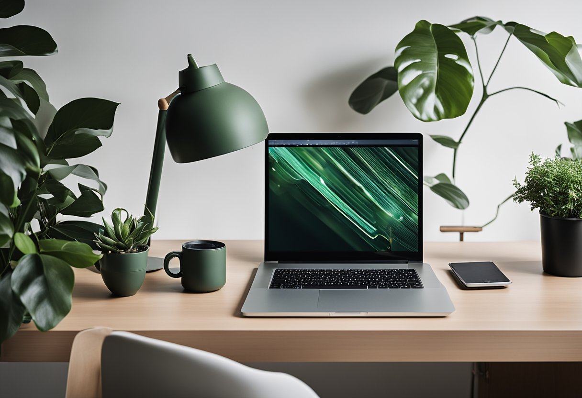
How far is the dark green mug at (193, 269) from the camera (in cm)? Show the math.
Edge pixels: (163, 266), (226, 266)
Real span across the line of sight ≈ 12.7 cm
Span in pixels = 226 - 163 = 63 px
Focal length ≈ 520 px
Depth = focal length × real span / span in pixels = 520 × 12.7 / 63 = 104.8 cm
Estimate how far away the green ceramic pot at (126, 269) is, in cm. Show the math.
Edge pixels: (99, 266), (146, 266)
Real span across the line of sight ≈ 9.3 cm
Span in pixels = 146 - 99 = 47 px
Depth = focal length × real span / span in pixels = 520 × 9.3 / 47 = 102.9 cm
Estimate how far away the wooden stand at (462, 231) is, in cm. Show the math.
Edge pixels: (439, 230), (482, 230)
Real span across the line of sight ≈ 12.3 cm
Span in pixels = 482 - 439 = 43 px
Depth = focal length × real span / span in pixels = 520 × 12.3 / 43 = 148.7 cm
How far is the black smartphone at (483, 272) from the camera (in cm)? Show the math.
Edge pixels: (449, 263), (510, 283)
Real span across the line of sight ≈ 14.0 cm
Span in pixels = √((510 - 449)² + (283 - 263)²) = 64 px
Depth = focal length × real span / span in pixels = 520 × 14.0 / 64 = 113.8 cm
